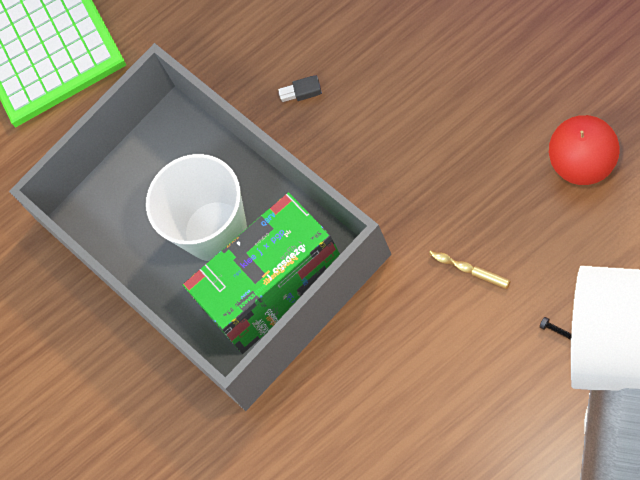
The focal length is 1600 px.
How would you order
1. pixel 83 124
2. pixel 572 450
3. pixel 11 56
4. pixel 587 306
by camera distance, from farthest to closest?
pixel 11 56
pixel 83 124
pixel 572 450
pixel 587 306

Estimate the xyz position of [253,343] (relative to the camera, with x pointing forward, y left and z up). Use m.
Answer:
(1.491, 0.062, -0.096)

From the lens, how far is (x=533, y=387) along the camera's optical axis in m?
1.43

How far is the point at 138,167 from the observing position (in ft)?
5.21

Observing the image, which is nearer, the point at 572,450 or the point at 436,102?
the point at 572,450

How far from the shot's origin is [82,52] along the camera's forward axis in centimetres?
163.2

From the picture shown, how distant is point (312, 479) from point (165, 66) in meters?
0.43

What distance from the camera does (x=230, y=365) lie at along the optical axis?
4.893 ft

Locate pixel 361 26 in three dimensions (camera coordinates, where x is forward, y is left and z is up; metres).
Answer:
(1.598, -0.041, 0.213)

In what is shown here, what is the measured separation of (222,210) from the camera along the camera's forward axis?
60.90 inches

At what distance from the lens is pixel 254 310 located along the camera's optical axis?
1441mm

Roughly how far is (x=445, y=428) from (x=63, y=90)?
0.53 metres

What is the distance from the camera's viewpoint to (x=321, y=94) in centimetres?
157.9

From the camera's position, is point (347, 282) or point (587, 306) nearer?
point (587, 306)

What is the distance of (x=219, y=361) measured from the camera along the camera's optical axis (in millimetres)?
1495

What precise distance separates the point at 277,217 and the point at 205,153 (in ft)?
0.52

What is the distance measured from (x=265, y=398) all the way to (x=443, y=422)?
0.17 meters
